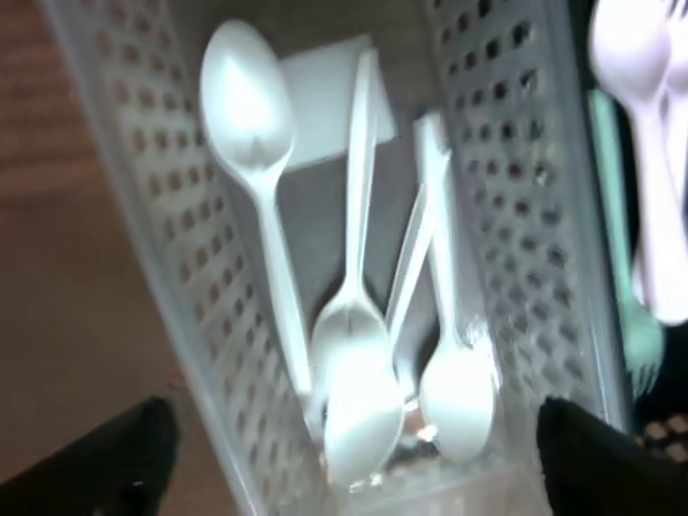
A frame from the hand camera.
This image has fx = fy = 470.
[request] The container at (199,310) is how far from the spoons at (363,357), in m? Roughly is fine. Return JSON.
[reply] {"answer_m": 0.10}
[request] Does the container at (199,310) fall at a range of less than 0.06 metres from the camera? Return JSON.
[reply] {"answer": false}
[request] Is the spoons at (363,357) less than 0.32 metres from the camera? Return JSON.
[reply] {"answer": true}
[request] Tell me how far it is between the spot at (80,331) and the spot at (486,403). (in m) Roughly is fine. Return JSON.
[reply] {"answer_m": 0.20}
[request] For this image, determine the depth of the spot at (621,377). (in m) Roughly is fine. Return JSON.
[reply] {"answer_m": 0.15}
